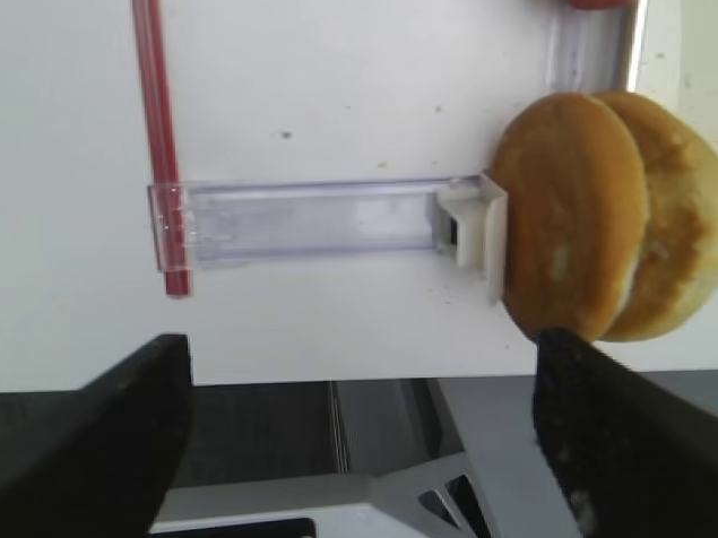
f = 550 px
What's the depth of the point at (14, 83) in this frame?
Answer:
Maybe 8.7 in.
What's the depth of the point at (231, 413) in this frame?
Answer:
Maybe 42.9 in.
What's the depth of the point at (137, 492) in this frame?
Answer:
Maybe 3.8 in.
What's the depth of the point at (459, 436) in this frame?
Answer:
Maybe 20.5 in.
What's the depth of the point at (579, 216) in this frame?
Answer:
Maybe 6.5 in.
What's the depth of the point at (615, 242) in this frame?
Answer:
Maybe 6.1 in.
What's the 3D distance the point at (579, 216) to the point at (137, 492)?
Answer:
I get 5.3 in.
